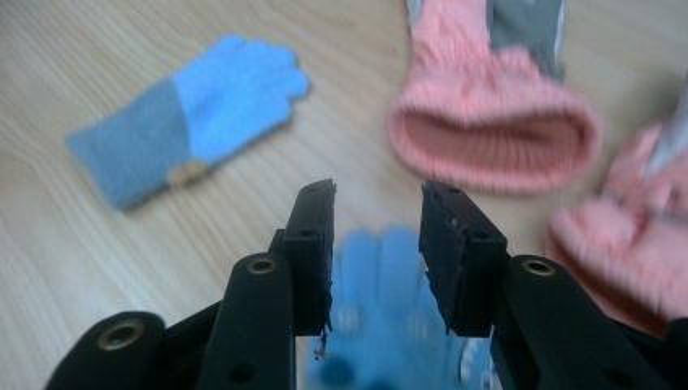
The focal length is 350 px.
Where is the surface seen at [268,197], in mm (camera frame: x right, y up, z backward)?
(-39, -1, -183)

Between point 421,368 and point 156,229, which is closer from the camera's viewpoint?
point 421,368

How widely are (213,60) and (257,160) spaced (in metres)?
0.077

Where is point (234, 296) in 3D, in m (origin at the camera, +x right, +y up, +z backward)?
(-0.020, -0.018, -0.064)

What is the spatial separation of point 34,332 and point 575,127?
24.9 centimetres

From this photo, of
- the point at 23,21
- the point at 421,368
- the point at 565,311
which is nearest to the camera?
the point at 565,311

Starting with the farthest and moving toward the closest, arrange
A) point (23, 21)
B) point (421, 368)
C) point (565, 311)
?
point (23, 21) → point (421, 368) → point (565, 311)

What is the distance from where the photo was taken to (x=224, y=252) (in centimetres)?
16.7

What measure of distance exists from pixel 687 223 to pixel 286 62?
0.694 ft

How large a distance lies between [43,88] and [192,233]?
144 mm

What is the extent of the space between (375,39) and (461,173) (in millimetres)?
125

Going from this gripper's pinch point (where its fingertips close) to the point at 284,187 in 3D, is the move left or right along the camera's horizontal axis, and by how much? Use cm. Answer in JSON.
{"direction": "left", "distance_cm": 4.0}

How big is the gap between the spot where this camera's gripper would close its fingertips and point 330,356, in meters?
0.066

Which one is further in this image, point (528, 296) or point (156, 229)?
point (156, 229)

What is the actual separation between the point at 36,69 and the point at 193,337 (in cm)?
25.2

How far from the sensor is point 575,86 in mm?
231

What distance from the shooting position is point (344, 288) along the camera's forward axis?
0.156 m

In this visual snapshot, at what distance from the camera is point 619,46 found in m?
0.254

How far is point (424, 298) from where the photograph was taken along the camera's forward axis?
15.4cm

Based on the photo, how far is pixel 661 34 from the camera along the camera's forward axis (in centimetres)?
26.2

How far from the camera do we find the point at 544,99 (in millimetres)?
150

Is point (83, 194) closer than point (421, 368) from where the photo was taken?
No

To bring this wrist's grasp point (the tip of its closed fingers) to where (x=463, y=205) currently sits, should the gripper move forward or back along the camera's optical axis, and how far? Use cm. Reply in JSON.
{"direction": "back", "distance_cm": 2.7}

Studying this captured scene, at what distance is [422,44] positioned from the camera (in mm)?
200

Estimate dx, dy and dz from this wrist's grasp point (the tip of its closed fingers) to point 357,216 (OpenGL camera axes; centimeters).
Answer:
(-0.2, -0.5, -6.7)

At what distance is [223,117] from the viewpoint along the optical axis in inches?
7.69

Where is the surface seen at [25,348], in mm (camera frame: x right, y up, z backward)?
(-131, -63, -144)
